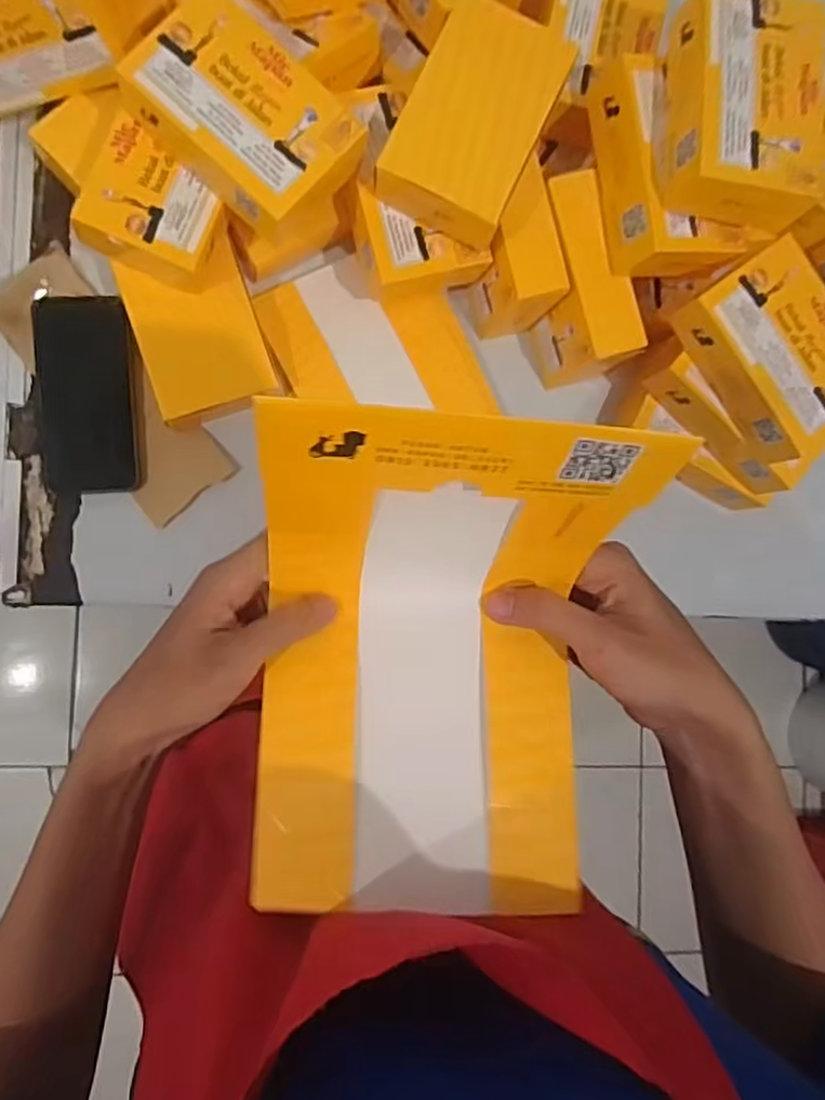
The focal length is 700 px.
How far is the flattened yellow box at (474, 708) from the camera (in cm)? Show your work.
Opposite edges: (471, 415), (471, 914)
True size across the line of sight ≈ 21.1 cm
Size in pixels = 914 - 415 = 499 px
Depth = focal length × true size / size in pixels = 700 × 21.1 / 499 = 29.6 cm
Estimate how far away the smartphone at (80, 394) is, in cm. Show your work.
Opposite edges: (83, 296), (93, 494)
True size across the line of sight ≈ 17.7 cm
Size in pixels = √((93 - 83)² + (494 - 296)²) = 198 px
Depth = focal length × true size / size in pixels = 700 × 17.7 / 198 = 62.6 cm
